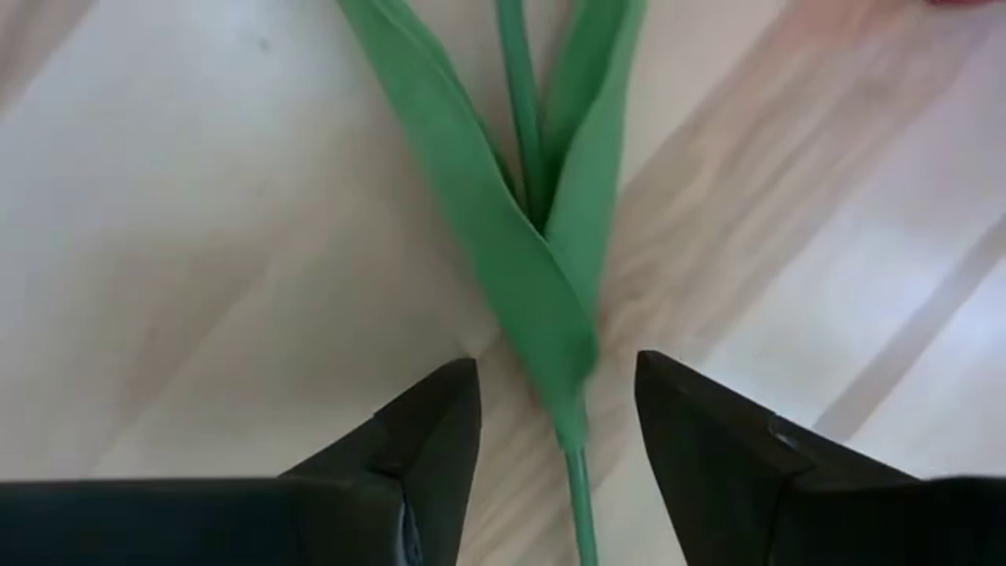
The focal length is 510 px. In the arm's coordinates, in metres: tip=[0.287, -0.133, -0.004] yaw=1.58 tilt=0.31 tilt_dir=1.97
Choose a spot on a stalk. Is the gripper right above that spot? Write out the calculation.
Stalk: pixel (574, 470)
Where the gripper would land: (551, 373)
Error right in the image ≈ 0.008 m
Error up in the image ≈ -0.027 m
Image right, in the arm's axes = (cos(yaw), sin(yaw)) = (cos(1.58), sin(1.58)) = (-0.009, 1.000)
Image up, in the arm's axes = (-sin(yaw), cos(yaw)) = (-1.000, -0.009)
Move = error right × image right + error up × image up = 0.008 × (-0.009, 1.000) + (-0.027) × (-1.000, -0.009) = (0.027, 0.008) m
Goal = tip + move = (0.287, -0.133) + (0.027, 0.008) = (0.314, -0.125) m
Length of the move = √(0.027² + 0.008²) = 0.028 m
Lined up (within 0.02 m)? 0.028 ≥ 0.02, so no
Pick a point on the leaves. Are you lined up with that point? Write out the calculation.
Leaves: pixel (535, 269)
Where the gripper would land: (551, 373)
Error right in the image ≈ -0.005 m
Error up in the image ≈ 0.024 m
Image right, in the arm's axes = (cos(yaw), sin(yaw)) = (cos(1.58), sin(1.58)) = (-0.009, 1.000)
Image up, in the arm's axes = (-sin(yaw), cos(yaw)) = (-1.000, -0.009)
Move = error right × image right + error up × image up = -0.005 × (-0.009, 1.000) + 0.024 × (-1.000, -0.009) = (-0.024, -0.005) m
Goal = tip + move = (0.287, -0.133) + (-0.024, -0.005) = (0.263, -0.138) m
Length of the move = √((-0.024)² + (-0.005)²) = 0.025 m
Lined up (within 0.02 m)? 0.025 ≥ 0.02, so no
